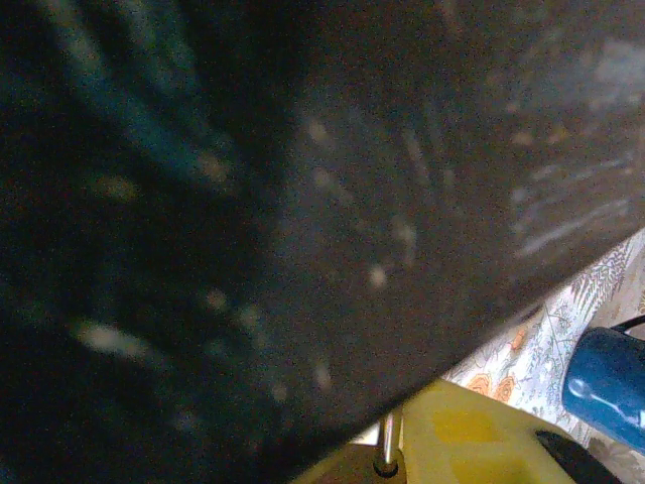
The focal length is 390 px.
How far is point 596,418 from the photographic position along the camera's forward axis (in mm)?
315

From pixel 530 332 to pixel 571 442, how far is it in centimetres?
22.9

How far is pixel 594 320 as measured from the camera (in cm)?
35.3

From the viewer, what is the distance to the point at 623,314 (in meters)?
0.418

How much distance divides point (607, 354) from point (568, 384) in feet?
0.129

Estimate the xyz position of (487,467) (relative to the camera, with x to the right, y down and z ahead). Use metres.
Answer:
(0.024, 0.034, 0.059)

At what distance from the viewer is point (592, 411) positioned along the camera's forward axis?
0.316 metres

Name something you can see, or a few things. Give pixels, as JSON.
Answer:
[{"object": "box", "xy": [253, 202]}]

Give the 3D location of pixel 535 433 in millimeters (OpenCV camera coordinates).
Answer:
(33, 30, 61)

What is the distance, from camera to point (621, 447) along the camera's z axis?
0.483m

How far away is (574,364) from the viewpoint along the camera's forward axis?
32.7 cm

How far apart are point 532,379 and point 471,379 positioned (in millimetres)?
98

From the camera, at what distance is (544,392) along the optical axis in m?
0.312

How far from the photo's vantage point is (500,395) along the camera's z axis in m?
0.256

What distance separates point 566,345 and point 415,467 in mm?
326
